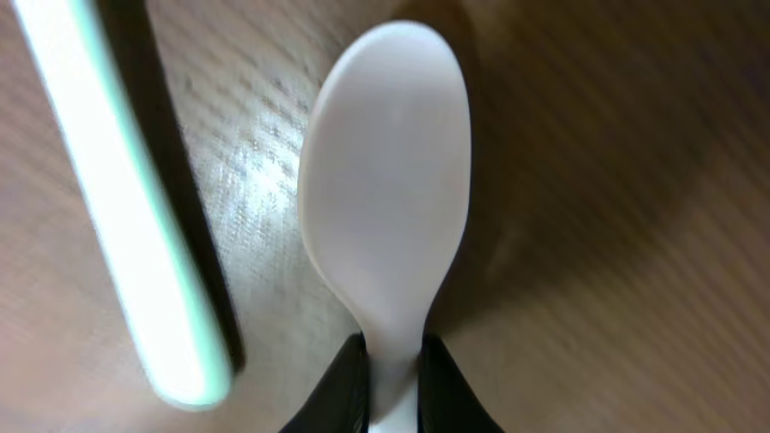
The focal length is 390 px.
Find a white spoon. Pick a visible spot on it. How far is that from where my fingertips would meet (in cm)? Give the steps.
Where the fingertips would meet: pixel (383, 355), depth ~ 9.5 cm
White spoon: pixel (386, 152), depth ~ 7.3 cm
Ahead = object depth - fingertip depth = 7.3 - 9.5 = -2.2 cm
Right of the fingertips ~ 0.1 cm
Down from the fingertips ~ -4.6 cm
Distance = sqrt(ahead**2 + right**2 + down**2) = sqrt((-2.2)**2 + 0.1**2 + (-4.6)**2) = 5.1 cm
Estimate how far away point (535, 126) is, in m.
0.079
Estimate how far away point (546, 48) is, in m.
0.073
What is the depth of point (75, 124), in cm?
7.3
